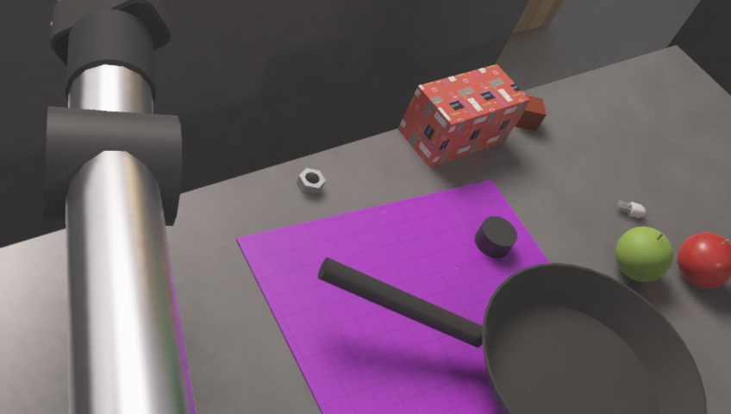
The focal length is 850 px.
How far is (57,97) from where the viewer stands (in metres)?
1.089

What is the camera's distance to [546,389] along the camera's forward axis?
845 millimetres

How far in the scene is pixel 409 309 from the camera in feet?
2.602

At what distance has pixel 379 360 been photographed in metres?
0.813

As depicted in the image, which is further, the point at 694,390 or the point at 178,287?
the point at 694,390

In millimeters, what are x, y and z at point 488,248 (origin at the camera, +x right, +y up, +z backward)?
(135, -46, -934)

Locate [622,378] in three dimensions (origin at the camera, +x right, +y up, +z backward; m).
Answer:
(0.267, -0.177, -0.884)

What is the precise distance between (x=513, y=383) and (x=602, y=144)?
0.431 m

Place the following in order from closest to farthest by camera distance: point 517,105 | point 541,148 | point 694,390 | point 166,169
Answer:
point 166,169, point 694,390, point 517,105, point 541,148

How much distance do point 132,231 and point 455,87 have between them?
61.9cm

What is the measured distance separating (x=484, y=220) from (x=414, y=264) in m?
0.101

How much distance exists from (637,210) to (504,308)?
0.280 meters

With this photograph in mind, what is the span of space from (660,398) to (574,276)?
0.493 ft

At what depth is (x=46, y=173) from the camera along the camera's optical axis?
0.485 metres

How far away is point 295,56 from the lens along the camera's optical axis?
1313 millimetres

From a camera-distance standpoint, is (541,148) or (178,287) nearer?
(178,287)

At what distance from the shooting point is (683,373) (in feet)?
2.864

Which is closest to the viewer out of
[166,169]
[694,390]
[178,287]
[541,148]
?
[166,169]

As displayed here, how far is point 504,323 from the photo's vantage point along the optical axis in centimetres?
88.2

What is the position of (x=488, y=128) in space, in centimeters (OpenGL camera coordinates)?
(14.7, 9.3, -102.0)

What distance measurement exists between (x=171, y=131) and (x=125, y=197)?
69 mm

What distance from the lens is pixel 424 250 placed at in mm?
919

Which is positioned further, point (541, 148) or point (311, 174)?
point (541, 148)
